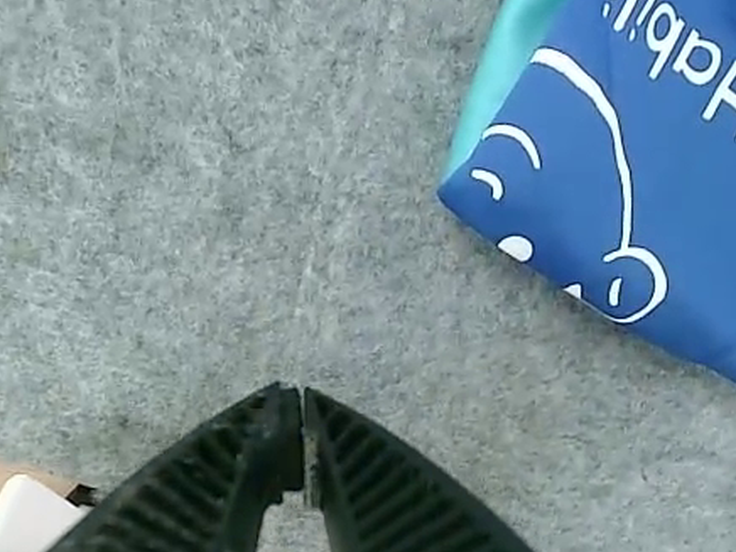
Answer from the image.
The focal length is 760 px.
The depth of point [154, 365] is 25 cm.
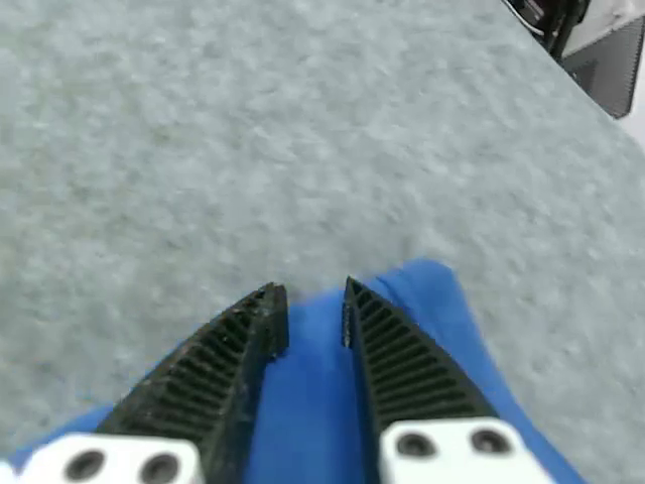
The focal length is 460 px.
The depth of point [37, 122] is 11 cm.
